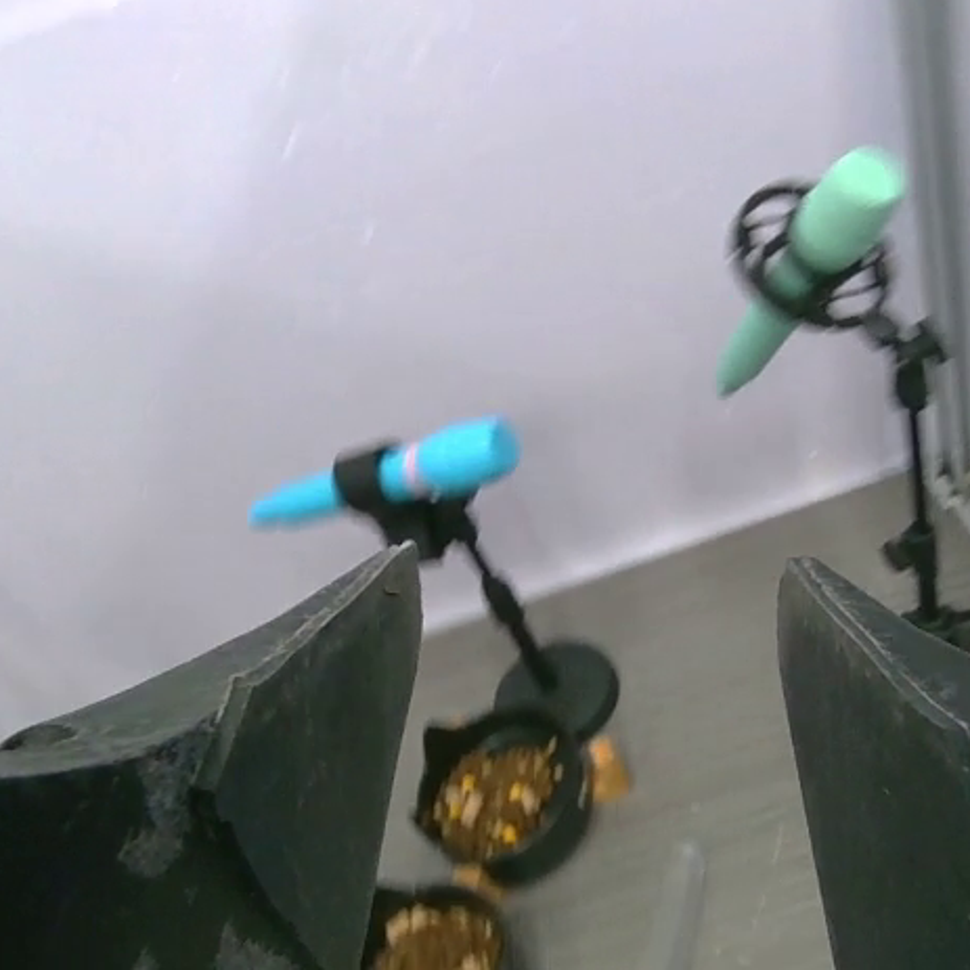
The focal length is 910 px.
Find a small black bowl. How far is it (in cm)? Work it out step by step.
Location: (516, 728)
Edges: (502, 711), (502, 887)
Span in pixels = 887 − 711 = 176 px
Real span ≈ 13.3 cm
Distance from the camera = focal length × real span ÷ span in pixels = 910 × 13.3 ÷ 176 = 68.8 cm
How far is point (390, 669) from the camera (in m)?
0.139
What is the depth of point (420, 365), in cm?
75.7
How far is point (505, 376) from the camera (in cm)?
77.3
